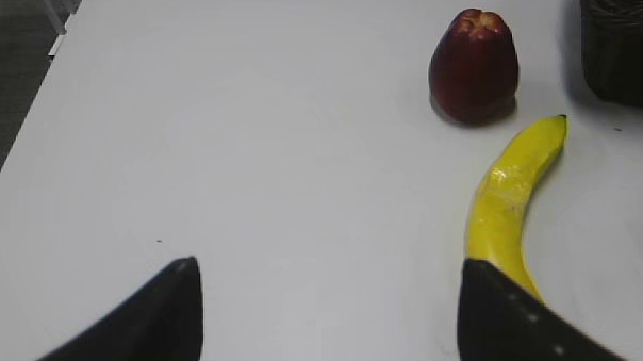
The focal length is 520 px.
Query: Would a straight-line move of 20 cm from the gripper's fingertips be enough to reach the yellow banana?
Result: No.
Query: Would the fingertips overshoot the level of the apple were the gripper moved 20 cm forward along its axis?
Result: No.
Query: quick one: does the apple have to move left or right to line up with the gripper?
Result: left
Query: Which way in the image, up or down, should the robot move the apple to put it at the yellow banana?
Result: down
